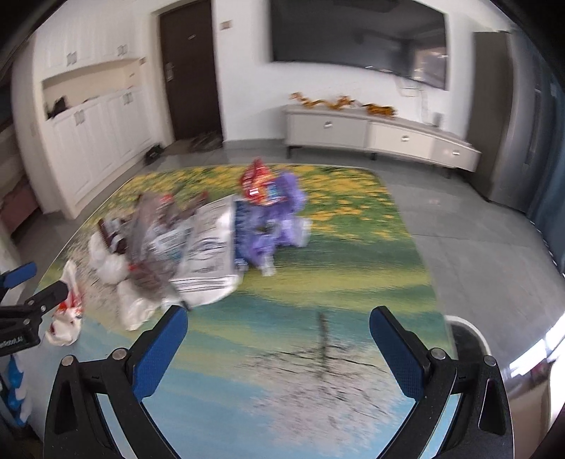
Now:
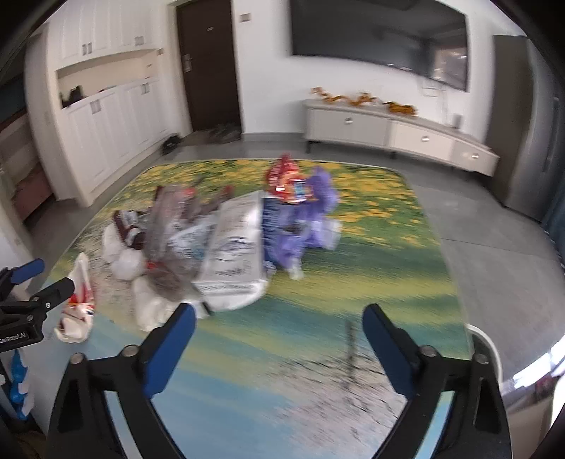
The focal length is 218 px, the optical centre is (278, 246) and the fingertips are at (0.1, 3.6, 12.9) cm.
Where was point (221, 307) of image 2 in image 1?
[197, 303]
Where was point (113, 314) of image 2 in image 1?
[100, 317]
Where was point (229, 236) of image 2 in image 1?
[204, 237]
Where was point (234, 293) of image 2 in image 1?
[208, 288]
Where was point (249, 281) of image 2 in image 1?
[221, 277]
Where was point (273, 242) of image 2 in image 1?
[245, 241]
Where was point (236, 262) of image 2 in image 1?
[210, 261]
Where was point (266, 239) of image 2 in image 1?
[238, 238]
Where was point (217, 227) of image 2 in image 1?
[194, 230]
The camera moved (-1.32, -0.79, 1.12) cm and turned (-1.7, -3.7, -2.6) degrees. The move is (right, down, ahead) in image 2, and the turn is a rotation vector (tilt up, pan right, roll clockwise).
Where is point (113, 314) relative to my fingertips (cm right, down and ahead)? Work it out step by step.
Same point in image 1: (100, 317)
Lens distortion: too large to triangulate
Depth ≈ 17.4 cm
Right of the camera ≈ -17.6 cm
Down from the camera ≈ 7.3 cm
Offset = (right, down, depth) − fingertips = (-17.6, 7.3, 17.4) − (0.1, 3.6, 12.9) = (-17.7, 3.7, 4.5) cm
Would the fingertips close on that exact spot? no
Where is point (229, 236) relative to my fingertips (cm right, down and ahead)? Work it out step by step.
Same point in image 1: (204, 237)
Lens distortion: too large to triangulate
Depth ≈ 18.5 cm
Right of the camera = (x − centre x) × depth / focal length = (229 − 278) × 18.5 / 218 = -4.2 cm
Down from the camera = (y − centre y) × depth / focal length = (236 − 246) × 18.5 / 218 = -0.8 cm
Offset = (right, down, depth) − fingertips = (-4.2, -0.8, 18.5) − (0.1, 3.6, 12.9) = (-4.3, -4.4, 5.6) cm
Would the fingertips close on that exact spot? no
